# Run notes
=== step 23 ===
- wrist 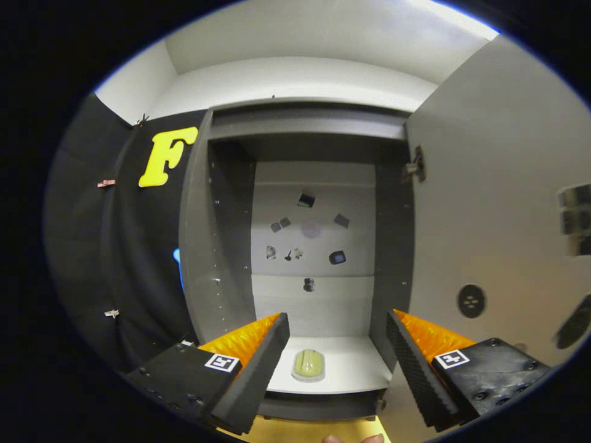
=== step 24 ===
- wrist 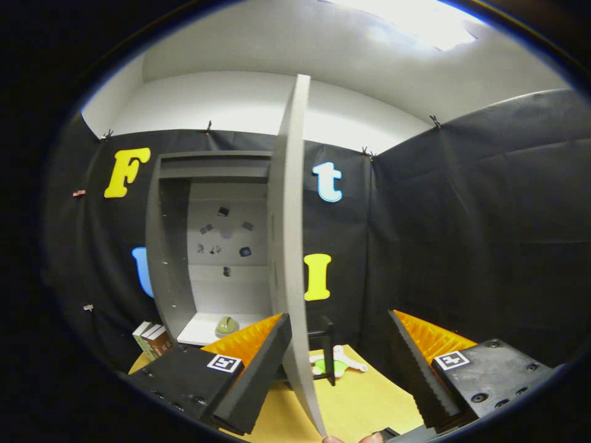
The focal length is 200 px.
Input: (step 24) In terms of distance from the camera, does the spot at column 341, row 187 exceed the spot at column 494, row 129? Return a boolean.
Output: true
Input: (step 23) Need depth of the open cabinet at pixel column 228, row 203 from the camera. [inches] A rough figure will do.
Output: ~17 in
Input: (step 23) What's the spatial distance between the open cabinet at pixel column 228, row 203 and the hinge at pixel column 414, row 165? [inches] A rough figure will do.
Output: ~15 in
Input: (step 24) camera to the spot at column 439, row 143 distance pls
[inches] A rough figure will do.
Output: ~27 in
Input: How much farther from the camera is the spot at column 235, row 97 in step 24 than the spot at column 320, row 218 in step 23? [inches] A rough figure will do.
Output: 22 in
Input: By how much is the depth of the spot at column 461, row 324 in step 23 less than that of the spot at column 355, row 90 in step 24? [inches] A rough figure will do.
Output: 58 in
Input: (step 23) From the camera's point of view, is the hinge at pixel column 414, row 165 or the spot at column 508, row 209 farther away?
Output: the hinge at pixel column 414, row 165
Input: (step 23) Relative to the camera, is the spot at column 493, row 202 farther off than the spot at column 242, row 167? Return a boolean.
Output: false
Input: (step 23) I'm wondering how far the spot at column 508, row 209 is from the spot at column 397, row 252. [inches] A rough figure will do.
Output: ~11 in
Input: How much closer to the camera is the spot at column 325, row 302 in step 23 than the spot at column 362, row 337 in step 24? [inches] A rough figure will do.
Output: 23 in
